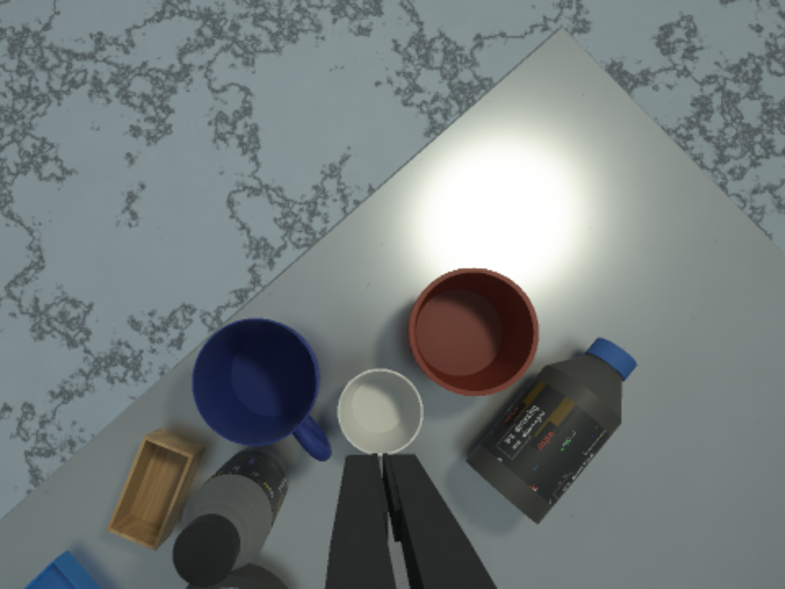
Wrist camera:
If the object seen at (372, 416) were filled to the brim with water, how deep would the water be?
1.4 inches

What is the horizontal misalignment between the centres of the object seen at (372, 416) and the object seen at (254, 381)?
3.1 inches

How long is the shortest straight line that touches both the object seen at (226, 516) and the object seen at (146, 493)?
0.7 inches

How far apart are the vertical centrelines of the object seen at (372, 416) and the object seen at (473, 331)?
3.1 inches

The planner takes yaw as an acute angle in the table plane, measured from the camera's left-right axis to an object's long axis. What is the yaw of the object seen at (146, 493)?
69°

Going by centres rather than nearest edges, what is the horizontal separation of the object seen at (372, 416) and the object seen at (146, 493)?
6.4 inches

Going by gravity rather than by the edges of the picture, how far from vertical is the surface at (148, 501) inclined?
90°

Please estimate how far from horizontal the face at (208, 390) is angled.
87°

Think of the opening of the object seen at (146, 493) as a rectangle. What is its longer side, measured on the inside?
2.4 inches

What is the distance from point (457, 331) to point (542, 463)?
4.2 inches

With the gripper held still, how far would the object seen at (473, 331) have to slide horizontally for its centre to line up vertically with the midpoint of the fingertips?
3.1 inches

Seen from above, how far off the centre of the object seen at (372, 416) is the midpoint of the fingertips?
0.8 inches

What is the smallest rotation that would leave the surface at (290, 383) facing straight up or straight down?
0°

